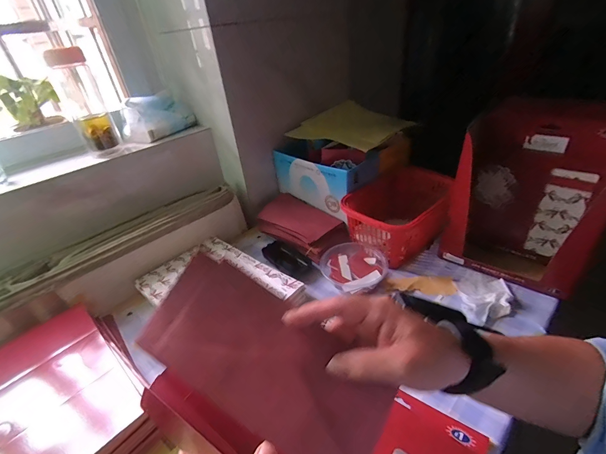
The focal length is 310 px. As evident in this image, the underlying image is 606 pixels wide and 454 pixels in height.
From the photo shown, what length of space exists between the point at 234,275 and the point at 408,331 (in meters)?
0.14

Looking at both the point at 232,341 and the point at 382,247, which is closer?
the point at 232,341

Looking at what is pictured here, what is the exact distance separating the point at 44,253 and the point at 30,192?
166 mm

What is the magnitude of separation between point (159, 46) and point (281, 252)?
1.726 ft

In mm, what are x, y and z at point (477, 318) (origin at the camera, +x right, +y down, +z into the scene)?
(258, 136, 457)

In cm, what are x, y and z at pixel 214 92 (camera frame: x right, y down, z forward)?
(-17.7, -26.8, 61.9)

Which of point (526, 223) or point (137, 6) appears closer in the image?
point (526, 223)

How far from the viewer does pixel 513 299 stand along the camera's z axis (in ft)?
1.55

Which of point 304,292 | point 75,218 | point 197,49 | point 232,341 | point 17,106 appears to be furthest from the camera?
point 75,218

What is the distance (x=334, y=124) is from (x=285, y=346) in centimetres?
57.0

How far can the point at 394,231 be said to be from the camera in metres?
0.51

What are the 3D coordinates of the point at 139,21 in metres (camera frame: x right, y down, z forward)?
(-0.347, -0.435, 0.656)

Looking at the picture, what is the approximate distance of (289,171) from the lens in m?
0.70

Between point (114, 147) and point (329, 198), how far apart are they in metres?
0.44

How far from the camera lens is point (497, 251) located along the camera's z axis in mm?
575

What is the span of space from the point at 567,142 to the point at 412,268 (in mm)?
307

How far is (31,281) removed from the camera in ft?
1.61

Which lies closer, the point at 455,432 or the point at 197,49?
the point at 455,432

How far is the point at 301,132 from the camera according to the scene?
2.325 feet

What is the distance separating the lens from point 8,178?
0.52m

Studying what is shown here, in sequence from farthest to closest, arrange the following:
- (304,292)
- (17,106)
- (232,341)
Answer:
(17,106) > (304,292) > (232,341)

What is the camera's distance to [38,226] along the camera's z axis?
32.13 inches

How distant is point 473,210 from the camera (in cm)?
58.4
